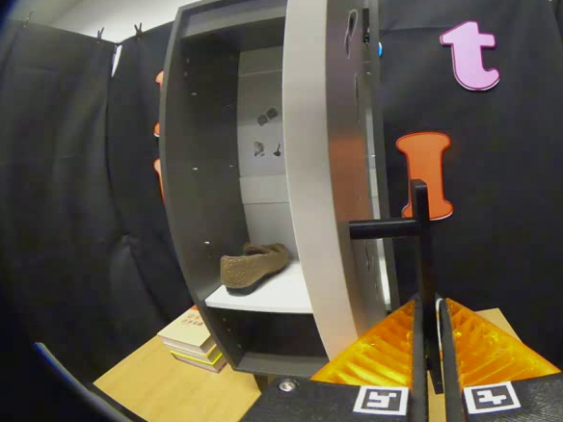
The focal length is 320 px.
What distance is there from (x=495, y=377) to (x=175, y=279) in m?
1.024

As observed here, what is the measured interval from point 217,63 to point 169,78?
10.2cm

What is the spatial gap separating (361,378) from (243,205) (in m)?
0.396

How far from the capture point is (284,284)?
39.5 centimetres

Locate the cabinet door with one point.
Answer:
[323,101]

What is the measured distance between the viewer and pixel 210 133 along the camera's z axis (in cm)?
39.6

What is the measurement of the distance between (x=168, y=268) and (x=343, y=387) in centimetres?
100.0

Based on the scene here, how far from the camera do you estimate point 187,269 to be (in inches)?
13.85

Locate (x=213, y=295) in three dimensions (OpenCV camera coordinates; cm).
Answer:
(-9.6, 12.1, 39.1)

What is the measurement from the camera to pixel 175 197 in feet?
1.128

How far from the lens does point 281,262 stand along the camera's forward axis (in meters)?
0.432

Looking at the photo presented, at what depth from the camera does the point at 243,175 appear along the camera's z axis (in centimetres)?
45.6

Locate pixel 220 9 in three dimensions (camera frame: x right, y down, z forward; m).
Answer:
(-0.105, -0.255, 0.302)

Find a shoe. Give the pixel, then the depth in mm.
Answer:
(254,265), 393 mm

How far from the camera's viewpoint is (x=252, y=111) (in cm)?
45.1

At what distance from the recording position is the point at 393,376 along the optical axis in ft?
0.257
